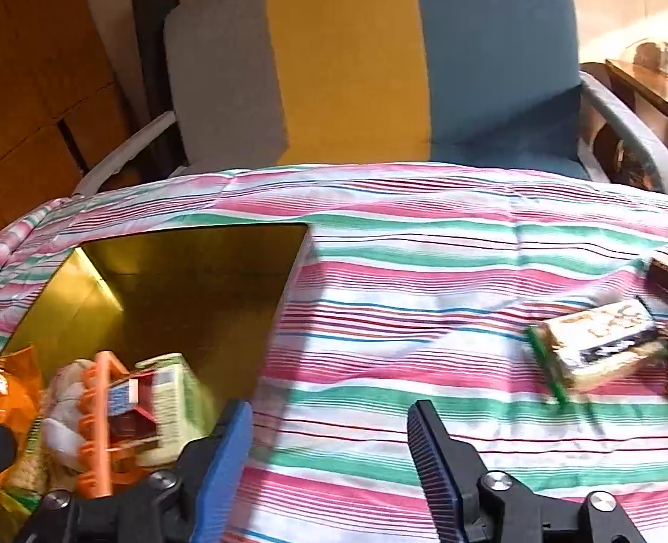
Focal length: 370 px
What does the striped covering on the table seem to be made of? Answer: It seems to be made of woven fabric.
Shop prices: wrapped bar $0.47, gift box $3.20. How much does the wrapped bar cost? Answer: The wrapped bar costs $0.47.
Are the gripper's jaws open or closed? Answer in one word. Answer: Open
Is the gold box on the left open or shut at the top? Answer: The gold box is open at the top.
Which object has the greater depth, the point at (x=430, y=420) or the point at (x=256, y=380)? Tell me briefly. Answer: the point at (x=256, y=380)
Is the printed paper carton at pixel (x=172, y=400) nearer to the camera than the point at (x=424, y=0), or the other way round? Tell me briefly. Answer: The printed paper carton at pixel (x=172, y=400), I think.
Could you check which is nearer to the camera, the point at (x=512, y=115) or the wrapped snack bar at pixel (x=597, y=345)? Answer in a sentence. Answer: That's the wrapped snack bar at pixel (x=597, y=345).
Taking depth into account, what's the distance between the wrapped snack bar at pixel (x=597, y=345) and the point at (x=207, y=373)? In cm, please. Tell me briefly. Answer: 26.2 centimetres or so.
